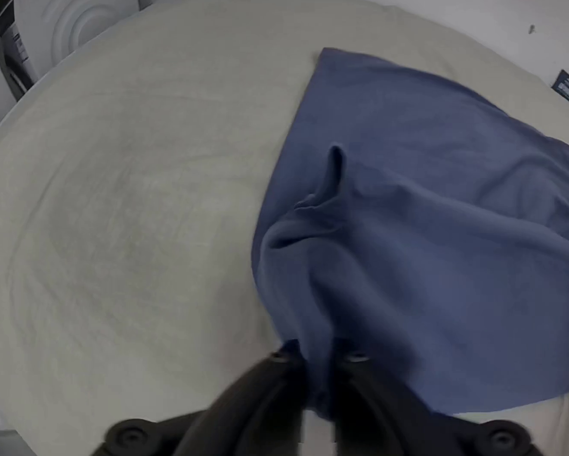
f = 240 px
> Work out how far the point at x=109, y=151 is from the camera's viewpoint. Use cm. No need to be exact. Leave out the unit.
18
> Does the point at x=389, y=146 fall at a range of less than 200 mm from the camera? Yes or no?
Yes
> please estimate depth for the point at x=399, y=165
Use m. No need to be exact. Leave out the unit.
0.16
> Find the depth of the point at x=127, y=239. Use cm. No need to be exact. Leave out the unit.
14
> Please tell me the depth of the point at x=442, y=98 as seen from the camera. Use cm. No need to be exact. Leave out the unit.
20
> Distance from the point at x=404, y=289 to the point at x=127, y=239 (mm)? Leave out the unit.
173
